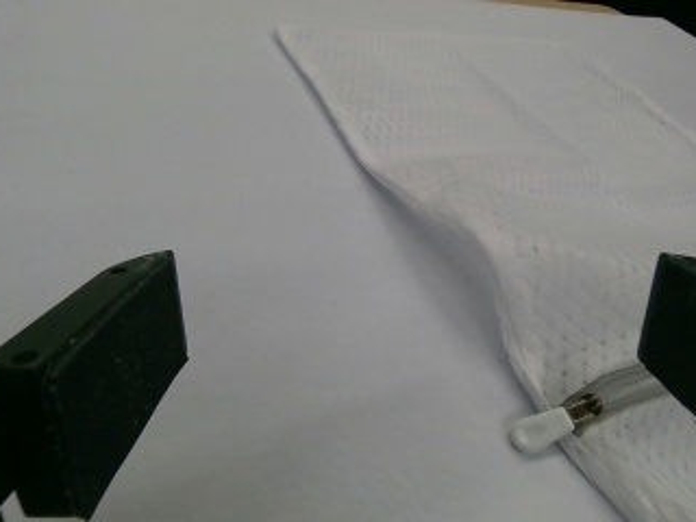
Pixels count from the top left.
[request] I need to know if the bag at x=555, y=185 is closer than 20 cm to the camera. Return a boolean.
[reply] False
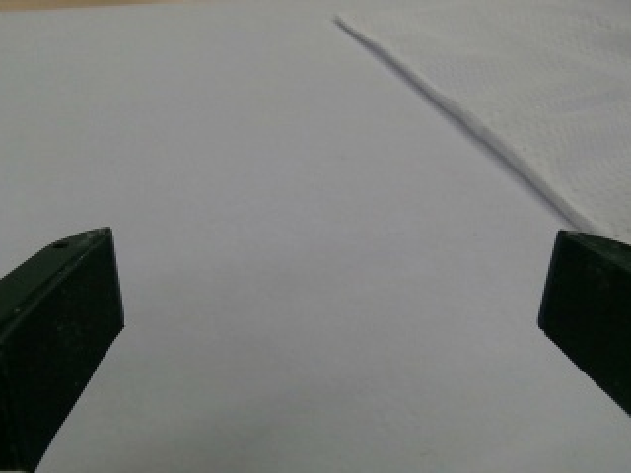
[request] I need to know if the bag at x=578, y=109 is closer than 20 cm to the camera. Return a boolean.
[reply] False
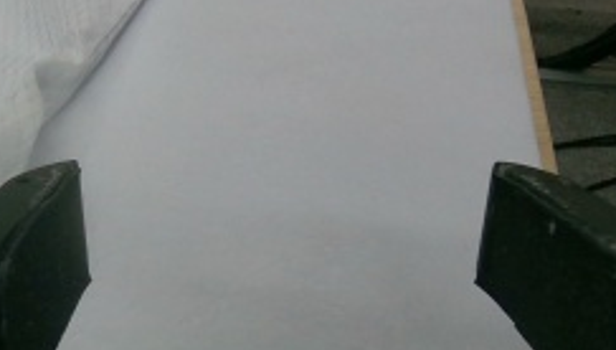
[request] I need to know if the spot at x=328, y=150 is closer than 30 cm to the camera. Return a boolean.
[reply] True
